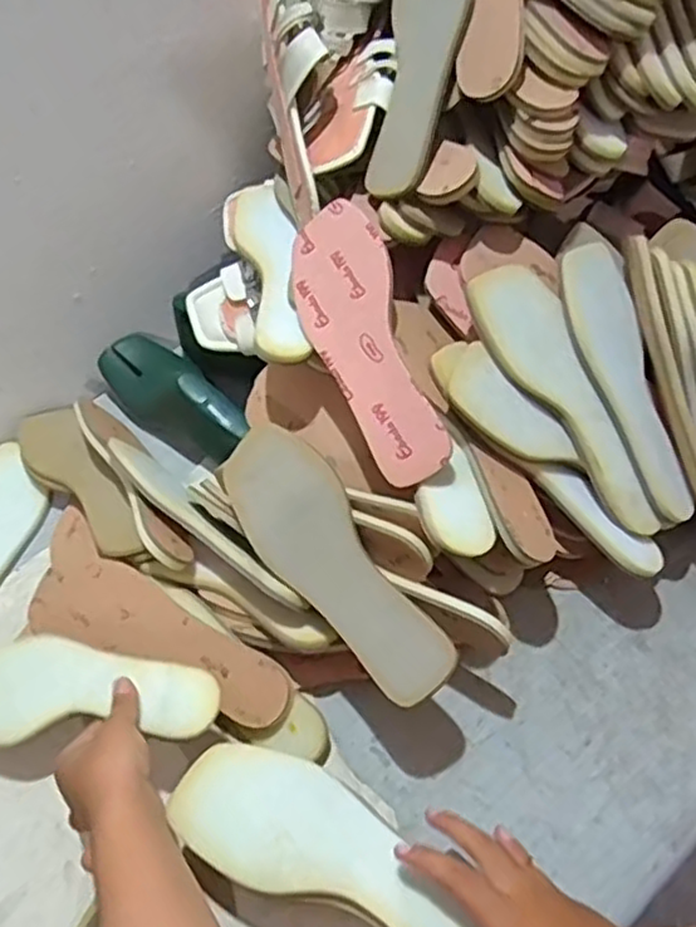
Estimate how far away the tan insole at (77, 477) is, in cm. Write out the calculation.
Edge pixels: (34, 414), (126, 557)
True size ≈ 16.2 cm
Apparent size = √((126 - 34)² + (557 - 414)²) = 170 px
Focal length ≈ 740 px
Distance = focal length × true size / apparent size = 740 × 16.2 / 170 = 70.5 cm
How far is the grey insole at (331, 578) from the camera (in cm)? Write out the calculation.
Edge pixels: (243, 439), (424, 700)
True size ≈ 24.0 cm
Apparent size = √((424 - 243)² + (700 - 439)²) = 318 px
Distance = focal length × true size / apparent size = 740 × 24.0 / 318 = 55.8 cm
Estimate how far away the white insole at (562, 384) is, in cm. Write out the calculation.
Edge pixels: (512, 264), (634, 533)
True size ≈ 23.9 cm
Apparent size = √((634 - 512)² + (533 - 264)²) = 295 px
Distance = focal length × true size / apparent size = 740 × 23.9 / 295 = 60.0 cm
